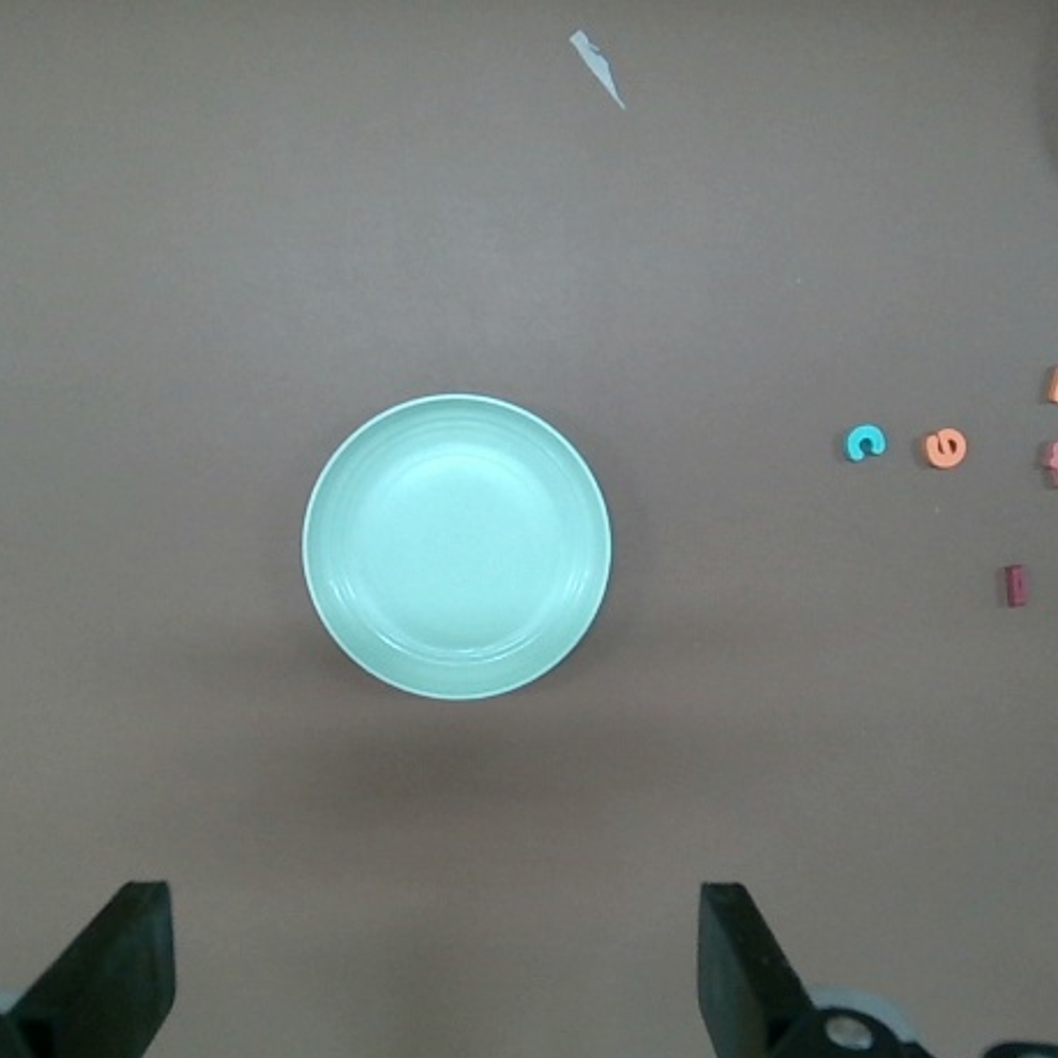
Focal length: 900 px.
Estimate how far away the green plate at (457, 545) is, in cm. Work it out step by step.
Physical span ≈ 19.8 cm
Opposite edges: (303, 547), (611, 547)
Apparent span = 611 - 303 = 308 px
Depth = focal length × physical span / apparent span = 900 × 19.8 / 308 = 57.9 cm
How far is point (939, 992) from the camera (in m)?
0.65
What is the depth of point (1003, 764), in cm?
62.5
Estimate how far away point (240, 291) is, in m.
0.57
